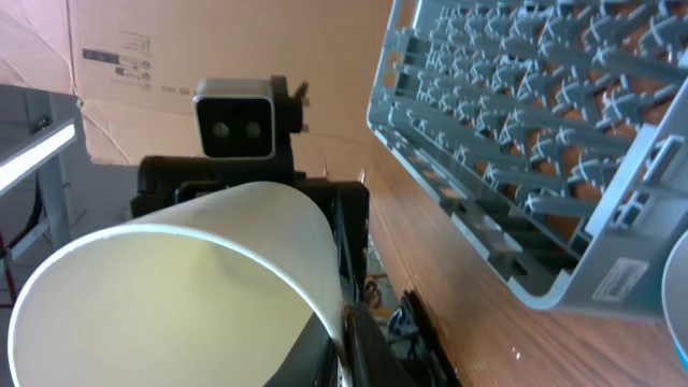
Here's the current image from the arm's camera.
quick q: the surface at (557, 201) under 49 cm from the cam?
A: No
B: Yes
B
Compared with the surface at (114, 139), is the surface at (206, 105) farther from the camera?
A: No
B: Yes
A
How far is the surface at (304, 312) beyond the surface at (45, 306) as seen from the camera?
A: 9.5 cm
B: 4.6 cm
B
